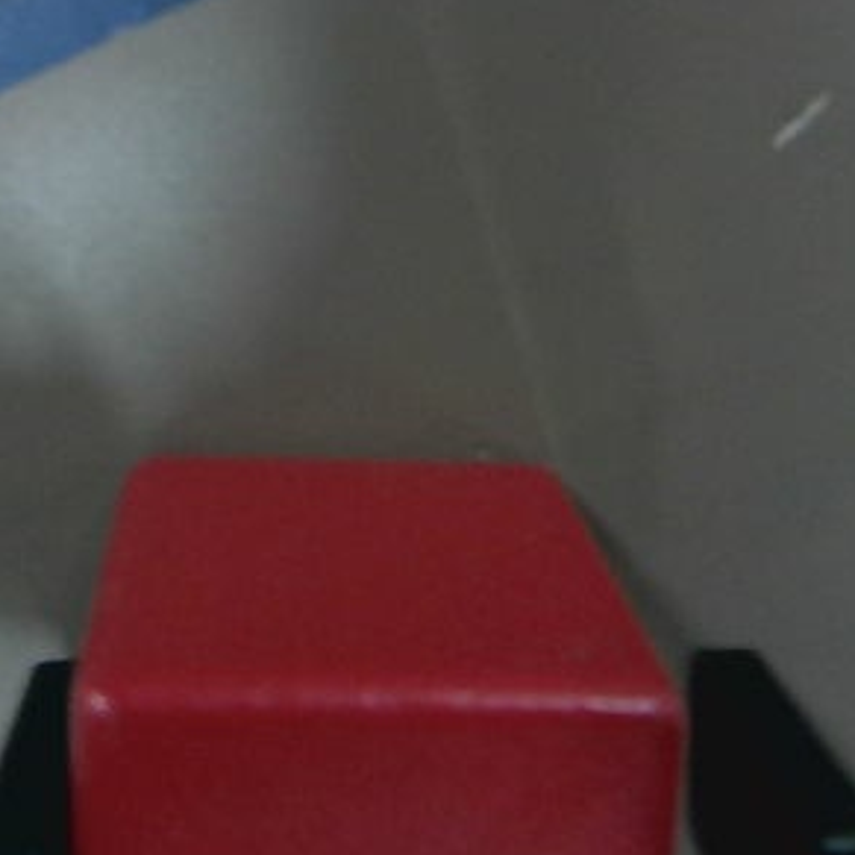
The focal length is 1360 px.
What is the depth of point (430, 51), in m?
0.14
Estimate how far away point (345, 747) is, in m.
0.11
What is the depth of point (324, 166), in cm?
14.8
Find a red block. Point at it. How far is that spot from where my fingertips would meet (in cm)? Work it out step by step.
Where the fingertips would meet: pixel (392, 717), depth: about 16.0 cm
Red block: pixel (374, 700), depth: about 11.0 cm
Ahead = object depth - fingertip depth = 11.0 - 16.0 = -5.0 cm
Right of the fingertips: about -0.5 cm
Down from the fingertips: about -1.9 cm
Total distance = sqrt(ahead^2 + right^2 + down^2) = sqrt((-5.0)^2 + (-0.5)^2 + (-1.9)^2) = 5.4 cm
